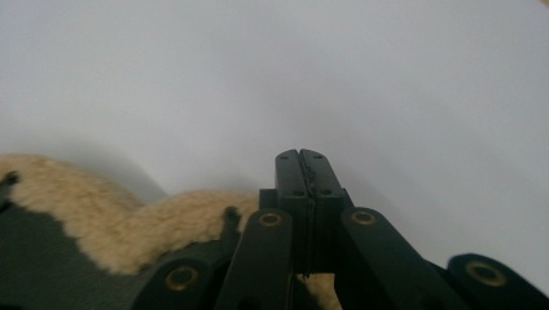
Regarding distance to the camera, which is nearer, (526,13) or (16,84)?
(16,84)

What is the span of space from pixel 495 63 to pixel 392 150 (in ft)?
0.305

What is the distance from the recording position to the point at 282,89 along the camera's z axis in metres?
0.162

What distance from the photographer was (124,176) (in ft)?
0.476

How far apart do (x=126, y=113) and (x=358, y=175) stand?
131 mm

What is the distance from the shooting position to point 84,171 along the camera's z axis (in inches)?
5.36

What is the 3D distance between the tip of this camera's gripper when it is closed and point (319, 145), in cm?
4.9

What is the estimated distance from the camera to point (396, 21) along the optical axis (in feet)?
0.583

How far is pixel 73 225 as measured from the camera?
0.124 m

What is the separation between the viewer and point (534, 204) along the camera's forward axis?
159 millimetres

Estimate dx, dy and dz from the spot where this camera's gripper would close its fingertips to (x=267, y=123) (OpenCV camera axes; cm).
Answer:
(-1.3, -2.4, 4.5)

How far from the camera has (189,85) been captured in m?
0.158

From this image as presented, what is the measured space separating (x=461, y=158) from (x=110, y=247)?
0.613 feet

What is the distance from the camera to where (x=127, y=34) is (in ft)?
0.532

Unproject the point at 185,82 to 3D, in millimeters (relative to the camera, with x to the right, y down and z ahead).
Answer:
(-50, -41, 159)

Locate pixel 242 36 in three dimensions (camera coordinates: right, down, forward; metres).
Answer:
(-0.019, -0.070, 0.167)

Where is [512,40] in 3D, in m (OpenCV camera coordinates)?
(0.154, -0.074, 0.181)

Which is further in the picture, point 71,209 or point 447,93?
point 447,93

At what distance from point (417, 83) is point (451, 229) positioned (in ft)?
0.284

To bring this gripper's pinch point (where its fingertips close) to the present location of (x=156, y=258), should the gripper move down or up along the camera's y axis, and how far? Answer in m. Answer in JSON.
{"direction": "down", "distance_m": 0.038}

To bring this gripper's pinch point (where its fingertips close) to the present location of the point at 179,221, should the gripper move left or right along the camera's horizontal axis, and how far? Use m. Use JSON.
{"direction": "left", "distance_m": 0.051}

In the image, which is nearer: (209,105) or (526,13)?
(209,105)

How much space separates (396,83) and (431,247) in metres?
0.095

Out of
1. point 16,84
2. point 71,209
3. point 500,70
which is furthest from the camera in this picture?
point 500,70

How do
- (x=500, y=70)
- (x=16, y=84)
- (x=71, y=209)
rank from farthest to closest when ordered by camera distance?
(x=500, y=70), (x=16, y=84), (x=71, y=209)

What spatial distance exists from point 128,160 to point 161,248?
5.3 cm

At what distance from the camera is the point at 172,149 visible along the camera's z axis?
0.493ft
